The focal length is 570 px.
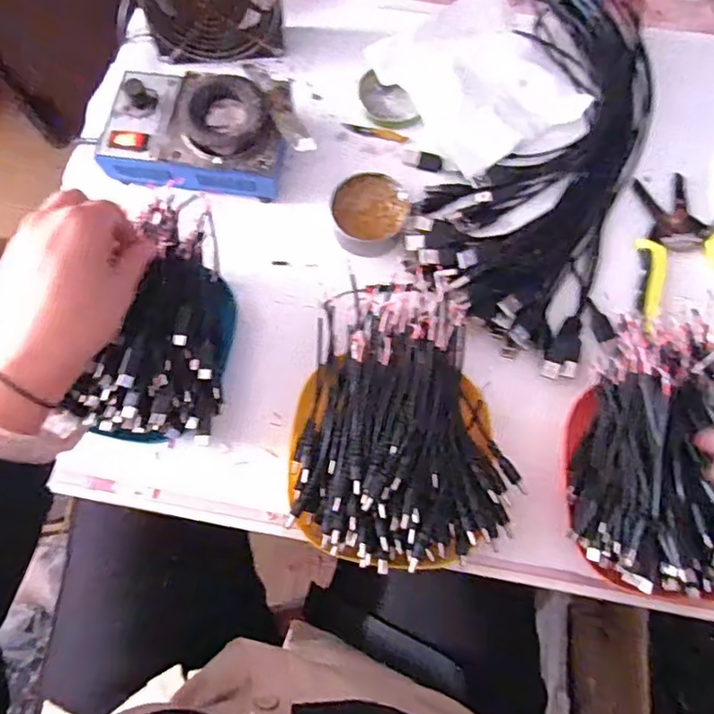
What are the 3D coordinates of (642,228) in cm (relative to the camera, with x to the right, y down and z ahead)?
(23.3, -10.5, 46.8)

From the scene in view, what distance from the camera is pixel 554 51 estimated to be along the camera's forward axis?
19.95 inches

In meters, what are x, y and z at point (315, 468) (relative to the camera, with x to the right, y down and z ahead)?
(-0.029, 0.075, 0.386)

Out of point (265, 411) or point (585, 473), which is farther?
point (265, 411)

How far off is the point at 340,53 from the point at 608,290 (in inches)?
12.90

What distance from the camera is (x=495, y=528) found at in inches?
14.76

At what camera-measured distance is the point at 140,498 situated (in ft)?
1.358

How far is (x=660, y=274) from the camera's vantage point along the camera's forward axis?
0.451 meters

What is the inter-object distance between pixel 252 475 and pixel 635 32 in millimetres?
501

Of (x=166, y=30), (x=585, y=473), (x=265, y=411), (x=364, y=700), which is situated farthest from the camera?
(x=166, y=30)

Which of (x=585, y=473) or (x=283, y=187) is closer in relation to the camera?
(x=585, y=473)

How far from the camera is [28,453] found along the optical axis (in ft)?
0.968

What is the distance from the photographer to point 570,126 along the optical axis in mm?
491

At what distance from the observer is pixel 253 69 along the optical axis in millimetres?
456

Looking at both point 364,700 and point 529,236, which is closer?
point 364,700

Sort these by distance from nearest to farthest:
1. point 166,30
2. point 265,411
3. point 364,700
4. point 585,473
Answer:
1. point 364,700
2. point 585,473
3. point 265,411
4. point 166,30

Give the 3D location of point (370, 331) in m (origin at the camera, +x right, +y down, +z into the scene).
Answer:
(0.009, -0.018, 0.399)

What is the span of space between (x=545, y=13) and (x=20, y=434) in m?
0.558

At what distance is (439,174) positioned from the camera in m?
0.479

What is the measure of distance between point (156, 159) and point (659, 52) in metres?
0.465

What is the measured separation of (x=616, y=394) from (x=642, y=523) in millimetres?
82

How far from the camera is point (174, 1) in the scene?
45.2 centimetres

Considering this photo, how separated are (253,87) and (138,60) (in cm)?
15.6
